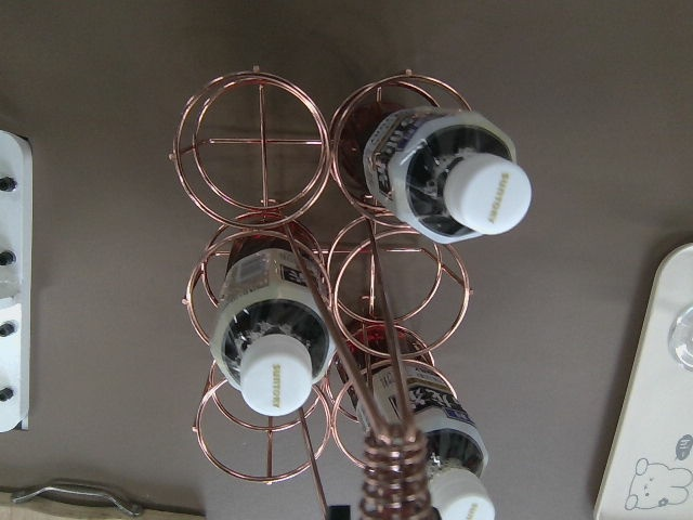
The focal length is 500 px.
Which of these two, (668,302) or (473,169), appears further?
(668,302)

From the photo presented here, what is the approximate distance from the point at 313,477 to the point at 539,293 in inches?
10.79

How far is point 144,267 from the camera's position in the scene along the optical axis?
0.430m

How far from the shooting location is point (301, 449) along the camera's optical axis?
479 millimetres

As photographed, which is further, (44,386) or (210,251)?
(44,386)

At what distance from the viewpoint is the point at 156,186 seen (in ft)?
1.358

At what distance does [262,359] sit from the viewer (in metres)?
0.232

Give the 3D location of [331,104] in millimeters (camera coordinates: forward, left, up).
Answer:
(402, 12, 126)

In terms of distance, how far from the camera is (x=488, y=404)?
1.553 ft

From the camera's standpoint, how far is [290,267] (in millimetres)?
318

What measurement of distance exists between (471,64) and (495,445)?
1.137 ft

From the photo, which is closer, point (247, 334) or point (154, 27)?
point (247, 334)

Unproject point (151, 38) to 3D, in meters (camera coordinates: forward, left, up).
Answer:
(0.386, 0.150, 0.172)

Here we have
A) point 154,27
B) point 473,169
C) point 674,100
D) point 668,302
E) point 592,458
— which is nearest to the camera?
point 473,169

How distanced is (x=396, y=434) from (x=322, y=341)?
98mm

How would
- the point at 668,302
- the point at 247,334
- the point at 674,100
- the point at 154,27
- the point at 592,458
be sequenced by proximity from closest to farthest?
the point at 247,334 < the point at 154,27 < the point at 674,100 < the point at 668,302 < the point at 592,458

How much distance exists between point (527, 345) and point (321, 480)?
235 millimetres

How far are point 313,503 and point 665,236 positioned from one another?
408 mm

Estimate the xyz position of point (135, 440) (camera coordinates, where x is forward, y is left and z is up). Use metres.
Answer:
(0.471, 0.198, -0.166)

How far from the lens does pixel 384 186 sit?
0.287 metres

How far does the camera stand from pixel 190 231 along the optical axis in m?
0.424

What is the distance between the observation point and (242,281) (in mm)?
293

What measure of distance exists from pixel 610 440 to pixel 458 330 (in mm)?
193
